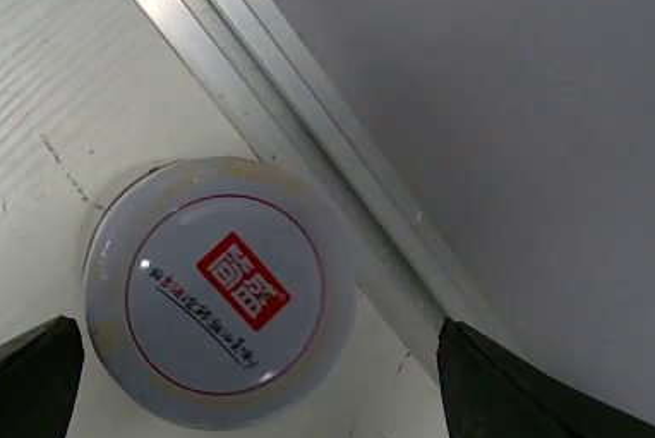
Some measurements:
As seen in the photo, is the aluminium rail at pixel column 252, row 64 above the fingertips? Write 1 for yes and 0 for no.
1
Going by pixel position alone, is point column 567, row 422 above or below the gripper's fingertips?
below
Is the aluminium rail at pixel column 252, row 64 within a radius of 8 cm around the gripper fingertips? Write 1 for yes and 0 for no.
0
